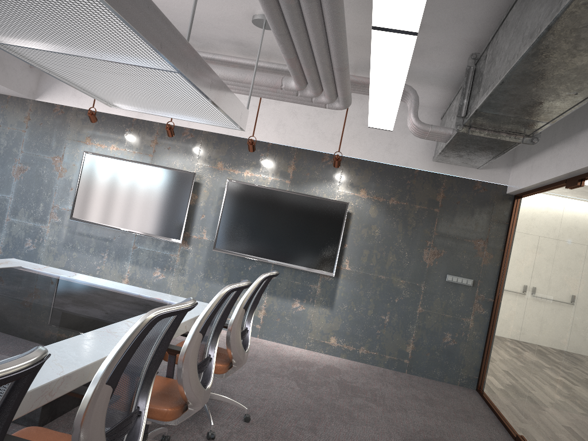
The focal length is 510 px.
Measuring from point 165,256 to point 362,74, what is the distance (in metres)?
3.46

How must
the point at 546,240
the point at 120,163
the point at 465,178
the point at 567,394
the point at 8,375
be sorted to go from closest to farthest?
the point at 8,375
the point at 567,394
the point at 546,240
the point at 465,178
the point at 120,163

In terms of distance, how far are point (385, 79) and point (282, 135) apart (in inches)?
151

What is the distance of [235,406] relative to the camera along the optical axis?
13.4 ft

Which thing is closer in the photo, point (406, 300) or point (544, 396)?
point (544, 396)

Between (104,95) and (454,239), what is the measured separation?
4327mm

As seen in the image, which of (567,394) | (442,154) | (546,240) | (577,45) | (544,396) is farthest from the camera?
(442,154)

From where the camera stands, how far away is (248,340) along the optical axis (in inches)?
152

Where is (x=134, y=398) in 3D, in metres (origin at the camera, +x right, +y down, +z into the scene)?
(-0.66, 0.73, 2.09)

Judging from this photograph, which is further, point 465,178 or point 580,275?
point 465,178

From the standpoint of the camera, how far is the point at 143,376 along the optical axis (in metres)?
2.06

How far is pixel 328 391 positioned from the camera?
4973mm

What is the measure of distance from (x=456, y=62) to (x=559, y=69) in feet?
6.78

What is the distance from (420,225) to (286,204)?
170cm

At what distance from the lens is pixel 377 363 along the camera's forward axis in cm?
641

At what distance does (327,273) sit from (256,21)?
10.2 feet

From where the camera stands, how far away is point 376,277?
645 centimetres

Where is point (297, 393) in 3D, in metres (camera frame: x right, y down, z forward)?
(0.03, 1.61, 4.73)

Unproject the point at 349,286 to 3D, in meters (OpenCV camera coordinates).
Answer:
(0.71, 0.85, 6.50)

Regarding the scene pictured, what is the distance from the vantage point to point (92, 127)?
706 centimetres

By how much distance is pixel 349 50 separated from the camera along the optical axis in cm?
509

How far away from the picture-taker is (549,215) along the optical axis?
196 inches

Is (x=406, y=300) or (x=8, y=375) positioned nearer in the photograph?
(x=8, y=375)
